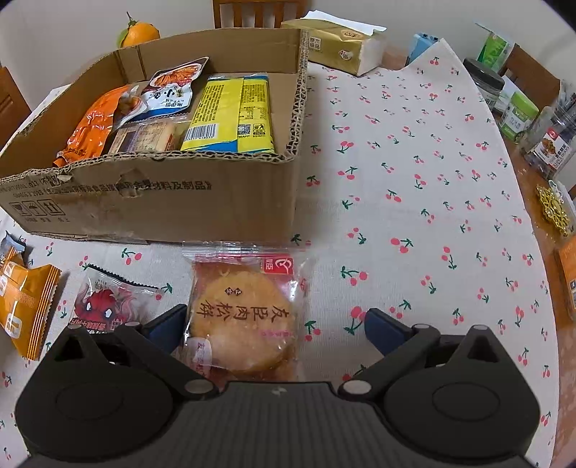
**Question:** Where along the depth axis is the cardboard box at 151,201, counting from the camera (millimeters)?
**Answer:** 124

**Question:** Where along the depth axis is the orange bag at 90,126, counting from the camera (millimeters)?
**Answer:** 178

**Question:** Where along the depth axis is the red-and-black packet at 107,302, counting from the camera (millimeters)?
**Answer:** 133

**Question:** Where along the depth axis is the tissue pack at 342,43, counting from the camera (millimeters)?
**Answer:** 266

